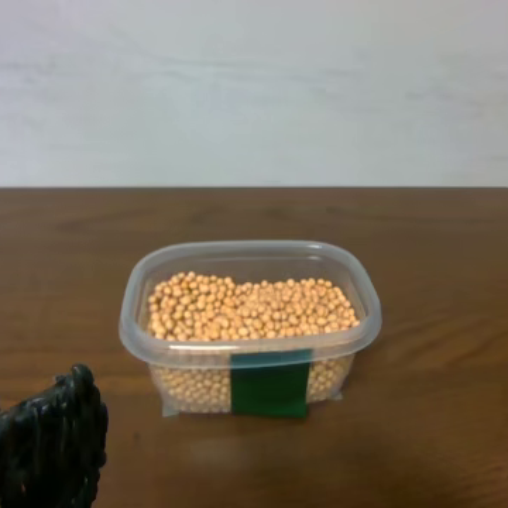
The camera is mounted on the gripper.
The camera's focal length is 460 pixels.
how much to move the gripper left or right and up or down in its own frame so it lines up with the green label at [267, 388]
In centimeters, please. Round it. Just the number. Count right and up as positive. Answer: -3, -12
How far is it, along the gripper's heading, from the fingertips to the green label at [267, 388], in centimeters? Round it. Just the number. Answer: 14
